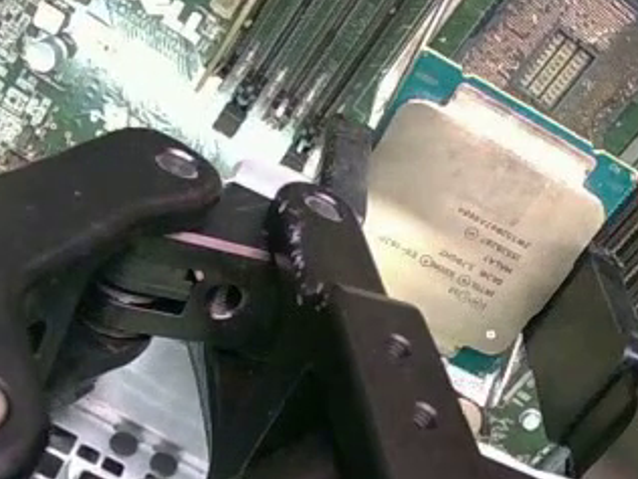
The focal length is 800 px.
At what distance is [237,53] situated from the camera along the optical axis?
23.4cm

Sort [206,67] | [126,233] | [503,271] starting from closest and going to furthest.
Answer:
[126,233]
[503,271]
[206,67]

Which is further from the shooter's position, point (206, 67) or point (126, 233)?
point (206, 67)

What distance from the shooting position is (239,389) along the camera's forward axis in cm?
10.8

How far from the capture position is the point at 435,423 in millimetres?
76

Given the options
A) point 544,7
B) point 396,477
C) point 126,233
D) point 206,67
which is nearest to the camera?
point 396,477

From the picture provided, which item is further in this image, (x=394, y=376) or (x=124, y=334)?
(x=124, y=334)

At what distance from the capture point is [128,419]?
1.027ft

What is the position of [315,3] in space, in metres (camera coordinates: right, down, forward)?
(0.000, -0.066, 0.226)

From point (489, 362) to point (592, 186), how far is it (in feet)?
0.135

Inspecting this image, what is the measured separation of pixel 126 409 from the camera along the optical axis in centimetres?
31.1

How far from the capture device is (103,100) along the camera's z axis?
247 millimetres

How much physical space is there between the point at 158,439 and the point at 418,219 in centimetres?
20.7

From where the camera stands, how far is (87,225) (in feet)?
0.289

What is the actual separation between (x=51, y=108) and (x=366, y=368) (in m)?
0.197

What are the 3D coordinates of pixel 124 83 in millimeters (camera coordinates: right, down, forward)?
(-57, -46, 244)

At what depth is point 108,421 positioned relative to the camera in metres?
0.312

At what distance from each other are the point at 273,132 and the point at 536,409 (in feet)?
0.441

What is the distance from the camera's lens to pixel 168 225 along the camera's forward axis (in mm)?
101

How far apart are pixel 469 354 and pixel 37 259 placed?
9.8 centimetres

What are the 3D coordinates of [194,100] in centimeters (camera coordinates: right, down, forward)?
(-3.6, -4.1, 24.3)

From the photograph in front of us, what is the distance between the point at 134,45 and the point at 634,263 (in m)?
0.168
